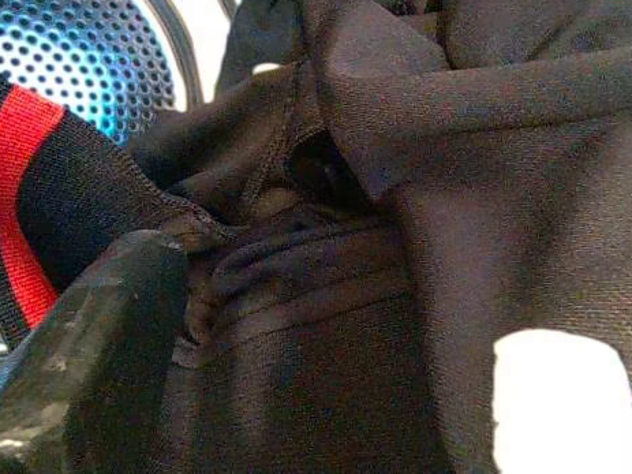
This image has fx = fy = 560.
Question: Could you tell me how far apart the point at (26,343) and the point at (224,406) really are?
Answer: Around 2.4 inches

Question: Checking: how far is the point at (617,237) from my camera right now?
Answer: Around 3.0 inches

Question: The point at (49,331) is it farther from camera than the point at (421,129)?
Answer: No

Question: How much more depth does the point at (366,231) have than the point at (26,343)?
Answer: Around 2.3 inches

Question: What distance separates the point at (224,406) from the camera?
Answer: Around 4.6 inches

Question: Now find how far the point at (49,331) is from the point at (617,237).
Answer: Around 2.9 inches

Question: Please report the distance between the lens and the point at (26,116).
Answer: Around 4.3 inches

